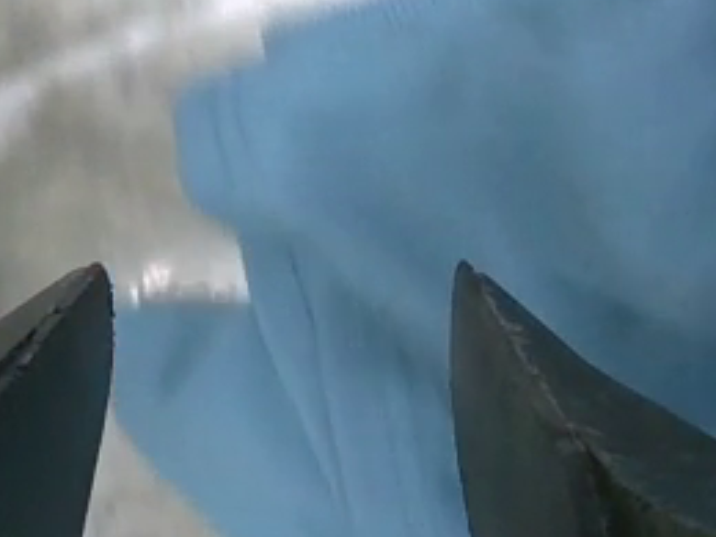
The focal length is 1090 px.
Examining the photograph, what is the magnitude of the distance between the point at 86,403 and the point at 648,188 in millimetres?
110

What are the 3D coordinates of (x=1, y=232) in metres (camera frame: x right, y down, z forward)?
(-0.083, -0.008, 0.251)

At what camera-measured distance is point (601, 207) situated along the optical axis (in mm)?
201

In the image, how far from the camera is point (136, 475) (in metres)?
0.25

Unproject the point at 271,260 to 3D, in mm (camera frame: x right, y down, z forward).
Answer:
(-18, -2, 225)

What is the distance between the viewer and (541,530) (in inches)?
3.54

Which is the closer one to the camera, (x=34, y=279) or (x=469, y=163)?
(x=469, y=163)

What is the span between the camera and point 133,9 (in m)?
0.23

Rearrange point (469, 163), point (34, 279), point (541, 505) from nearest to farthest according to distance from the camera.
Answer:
point (541, 505) → point (469, 163) → point (34, 279)

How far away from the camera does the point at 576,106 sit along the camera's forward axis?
0.20 meters

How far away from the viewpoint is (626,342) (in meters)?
0.21

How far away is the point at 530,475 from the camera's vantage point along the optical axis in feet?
0.31

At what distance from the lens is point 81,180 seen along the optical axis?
0.24m

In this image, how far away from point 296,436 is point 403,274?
0.05m

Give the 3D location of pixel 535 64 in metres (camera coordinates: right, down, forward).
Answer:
(0.033, -0.038, 0.201)

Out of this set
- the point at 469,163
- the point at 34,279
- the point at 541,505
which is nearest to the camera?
the point at 541,505

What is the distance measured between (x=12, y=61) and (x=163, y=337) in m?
0.07

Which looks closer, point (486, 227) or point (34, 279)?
point (486, 227)

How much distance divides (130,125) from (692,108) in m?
0.12

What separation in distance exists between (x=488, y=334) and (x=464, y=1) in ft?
0.34

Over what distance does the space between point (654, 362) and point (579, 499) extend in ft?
0.44

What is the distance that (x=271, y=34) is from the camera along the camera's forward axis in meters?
0.23
